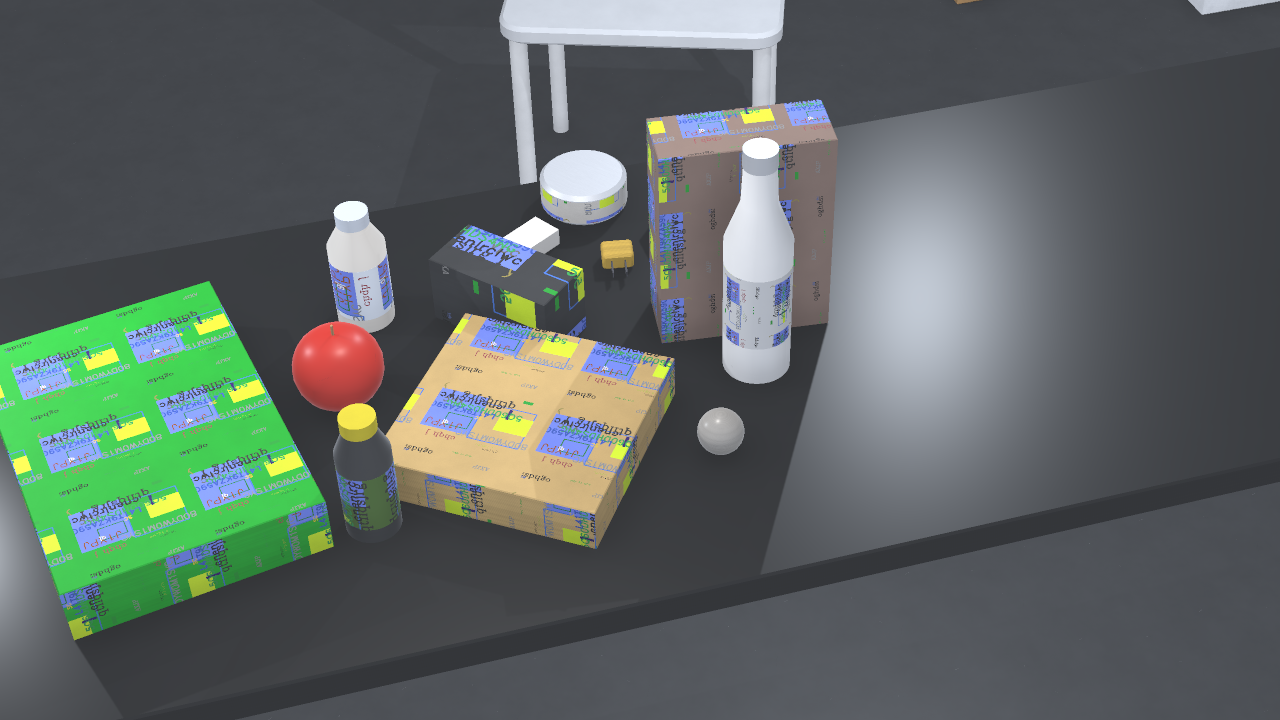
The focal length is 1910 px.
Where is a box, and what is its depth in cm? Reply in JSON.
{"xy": [506, 284], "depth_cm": 168.8}
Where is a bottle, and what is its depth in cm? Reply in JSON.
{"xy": [360, 269], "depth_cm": 170.1}
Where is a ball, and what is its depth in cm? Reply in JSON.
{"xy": [720, 431], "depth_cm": 159.2}
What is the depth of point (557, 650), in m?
2.61
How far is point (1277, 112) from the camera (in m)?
1.98
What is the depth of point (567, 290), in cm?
169.2
